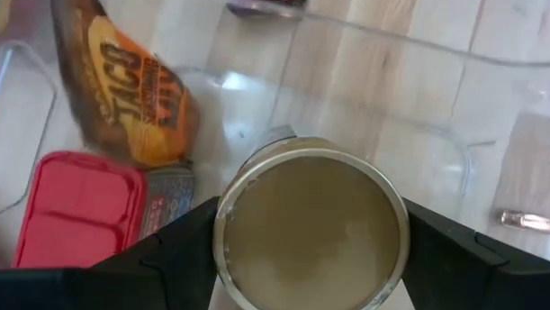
**Question:** Find which of the red box near (77,205) and the point at (315,79) lies farther from the camera.
**Answer:** the point at (315,79)

**Question:** Find which of the orange taco packet near (137,94) and the point at (317,10) lies farther from the camera.
**Answer:** the point at (317,10)

**Question:** Find which of the point at (5,127) and the point at (209,279) lies farther from the camera.
**Answer:** the point at (5,127)

**Question:** What is the distance between the camera and the point at (462,128)? Roughly is fine.
**Answer:** 20 centimetres

**Question:** What's the range from the camera to the point at (244,115)? Roughly is fine.
**Answer:** 21 centimetres

**Question:** Estimate the distance between the camera and the point at (409,185). Roughly is fine.
**Answer:** 20 centimetres

**Question:** Estimate how far the point at (462,128) lies from the red box near (77,205) in the physical scene. Roughly is fine.
**Answer:** 23 centimetres

